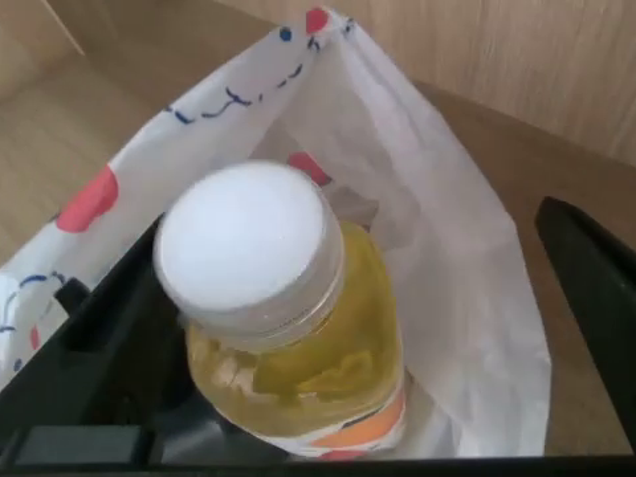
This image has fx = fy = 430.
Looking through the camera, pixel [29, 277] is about 15.8 centimeters away.
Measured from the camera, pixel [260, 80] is 19.1 centimeters away.
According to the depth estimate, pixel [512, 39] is 24.1 centimeters from the camera.
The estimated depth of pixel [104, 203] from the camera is 16.7 centimeters.
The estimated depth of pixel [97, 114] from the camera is 39.2 centimeters.
